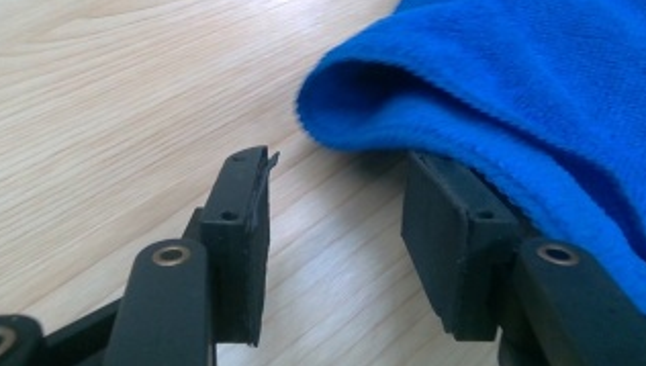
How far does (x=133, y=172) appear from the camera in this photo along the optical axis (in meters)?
0.143

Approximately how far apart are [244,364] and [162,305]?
6.8 centimetres

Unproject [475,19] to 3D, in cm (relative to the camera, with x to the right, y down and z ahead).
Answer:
(4.2, -4.5, 12.2)

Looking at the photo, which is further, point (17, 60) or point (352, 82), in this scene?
point (17, 60)

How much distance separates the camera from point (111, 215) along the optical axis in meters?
0.136

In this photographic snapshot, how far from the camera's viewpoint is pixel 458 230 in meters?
0.078

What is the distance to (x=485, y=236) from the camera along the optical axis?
75mm

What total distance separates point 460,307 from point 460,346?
49mm

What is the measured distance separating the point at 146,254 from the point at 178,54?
0.396ft

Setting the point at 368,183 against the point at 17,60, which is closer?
the point at 368,183

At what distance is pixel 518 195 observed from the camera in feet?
0.300

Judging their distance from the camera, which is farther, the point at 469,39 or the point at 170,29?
the point at 170,29

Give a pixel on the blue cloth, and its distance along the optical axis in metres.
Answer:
[575, 66], 0.149 metres

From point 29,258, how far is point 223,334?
0.085 metres

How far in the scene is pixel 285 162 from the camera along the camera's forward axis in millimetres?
147

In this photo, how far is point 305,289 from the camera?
0.128 meters

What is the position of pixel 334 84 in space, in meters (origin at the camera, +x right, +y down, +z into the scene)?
(0.003, -0.028, 0.125)

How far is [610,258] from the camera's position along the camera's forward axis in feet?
0.313
